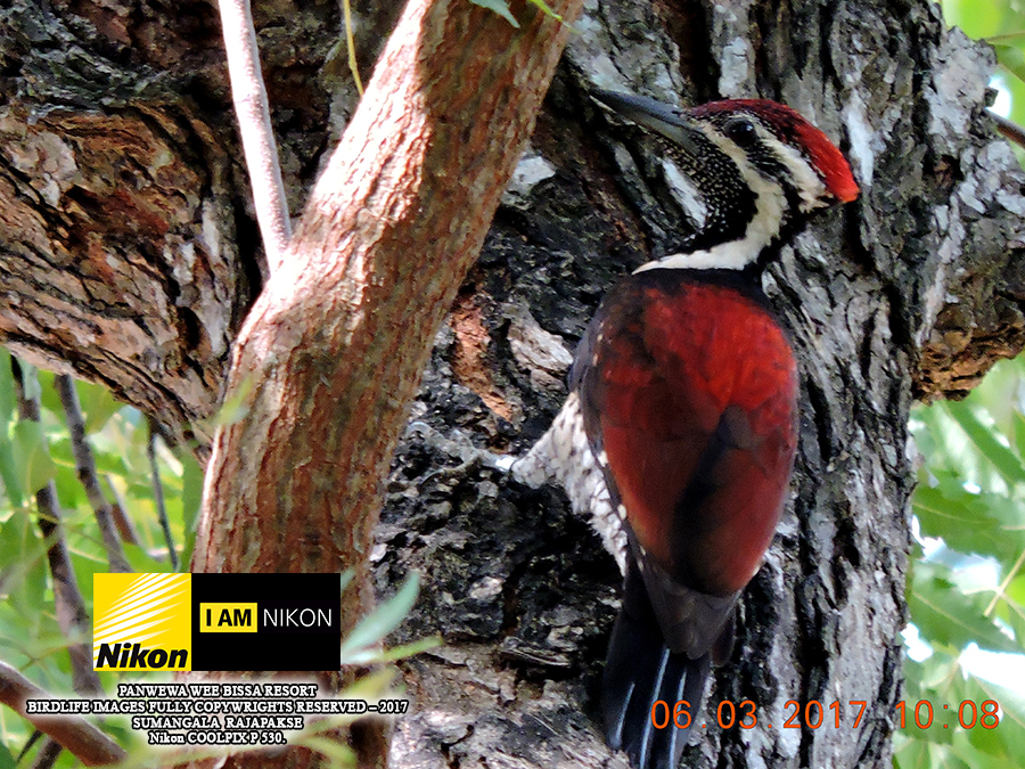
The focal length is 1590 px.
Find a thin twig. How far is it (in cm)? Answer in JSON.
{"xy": [58, 556], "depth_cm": 60.8}
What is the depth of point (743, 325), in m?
0.542
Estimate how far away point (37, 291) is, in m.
0.551
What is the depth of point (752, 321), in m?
0.544
